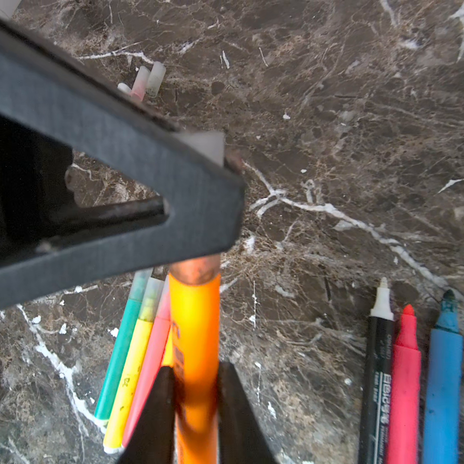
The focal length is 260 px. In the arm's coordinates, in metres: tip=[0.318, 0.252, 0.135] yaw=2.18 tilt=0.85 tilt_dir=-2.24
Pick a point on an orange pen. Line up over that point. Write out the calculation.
Orange pen: pixel (193, 321)
Going straight down, the gripper lands at: (197, 379)
Offset right in the image ≈ 0.006 m
Offset up in the image ≈ 0.019 m
Image right, in the arm's axes = (cos(yaw), sin(yaw)) = (cos(2.18), sin(2.18)) = (-0.572, 0.820)
Image up, in the arm's axes = (-sin(yaw), cos(yaw)) = (-0.820, -0.572)
Move = offset right × image right + offset up × image up = 0.006 × (-0.572, 0.820) + 0.019 × (-0.820, -0.572) = (-0.019, -0.006) m
Target = tip + move = (0.318, 0.252) + (-0.019, -0.006) = (0.299, 0.246) m
Distance to move = √((-0.019)² + (-0.006)²) = 0.01992 m
Lined up to begin with (within 0.02 m)? 0.01992 < 0.02, so yes
